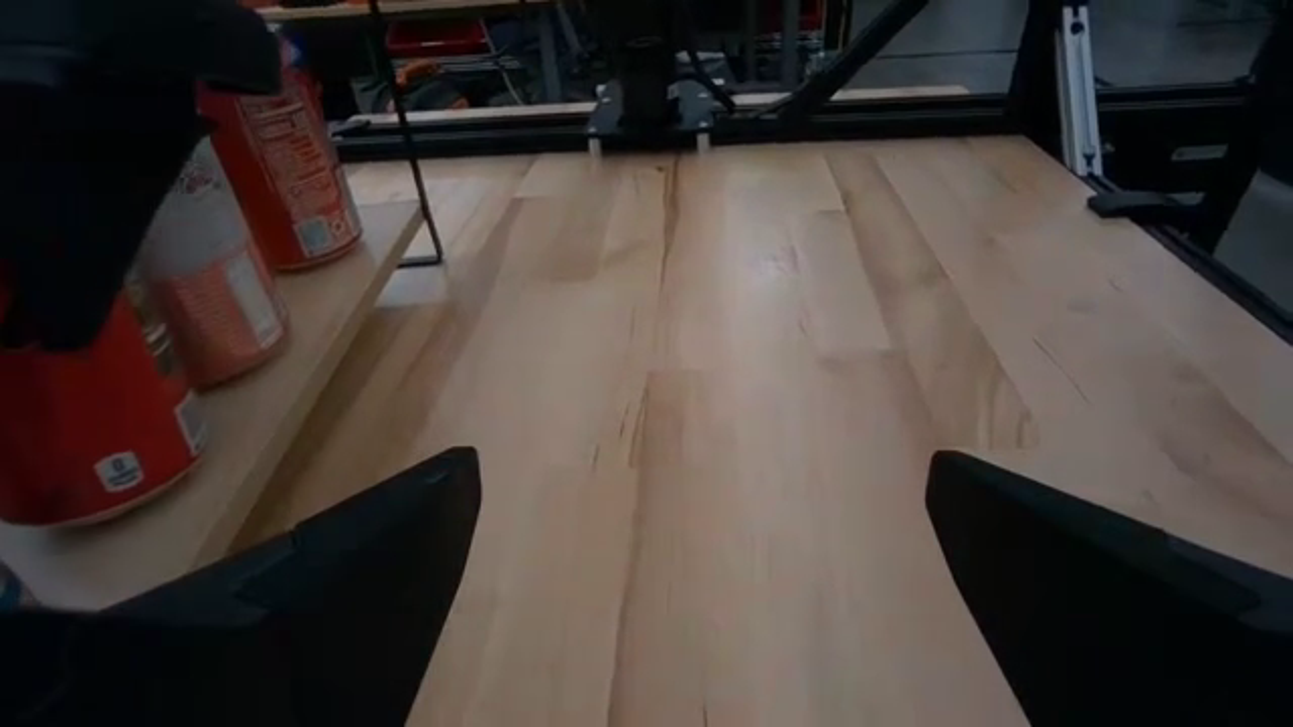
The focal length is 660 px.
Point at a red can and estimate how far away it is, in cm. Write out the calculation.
Pixel: (102, 414)
Endpoints: (45, 351), (129, 508)
Span in pixels = √((129 − 45)² + (508 − 351)²) = 178 px
Actual span ≈ 5.9 cm
Distance from the camera = focal length × actual span ÷ span in pixels = 660 × 5.9 ÷ 178 = 21.9 cm
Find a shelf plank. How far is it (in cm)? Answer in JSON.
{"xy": [95, 564], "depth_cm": 21.0}
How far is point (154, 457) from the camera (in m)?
0.225
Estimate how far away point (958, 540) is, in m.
0.098
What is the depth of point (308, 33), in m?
2.536
